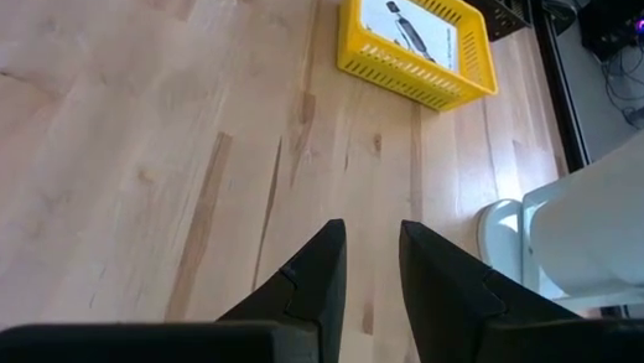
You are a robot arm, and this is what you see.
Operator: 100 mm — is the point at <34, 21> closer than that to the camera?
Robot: No.
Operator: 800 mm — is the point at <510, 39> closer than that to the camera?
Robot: Yes.
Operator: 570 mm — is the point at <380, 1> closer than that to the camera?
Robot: Yes.
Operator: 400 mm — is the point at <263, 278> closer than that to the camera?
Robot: Yes.
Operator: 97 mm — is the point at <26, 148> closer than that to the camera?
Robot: No.
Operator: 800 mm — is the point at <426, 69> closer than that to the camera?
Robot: Yes.
